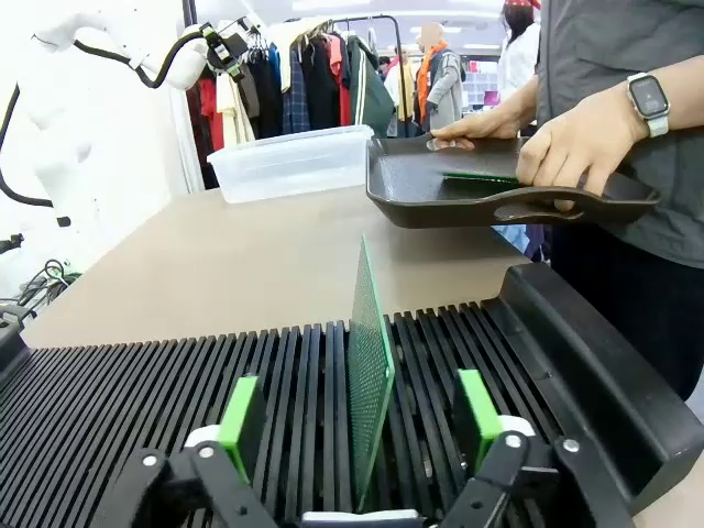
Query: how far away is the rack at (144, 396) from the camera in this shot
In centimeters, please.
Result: Roughly 22 cm.
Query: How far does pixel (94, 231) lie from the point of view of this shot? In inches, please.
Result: Roughly 32 in.
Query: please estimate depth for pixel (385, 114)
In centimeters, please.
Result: Roughly 185 cm.
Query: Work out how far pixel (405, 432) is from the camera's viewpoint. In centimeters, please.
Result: Roughly 18 cm.
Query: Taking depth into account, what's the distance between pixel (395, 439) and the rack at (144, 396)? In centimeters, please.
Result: Roughly 16 cm.
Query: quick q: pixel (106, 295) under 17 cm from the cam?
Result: No.
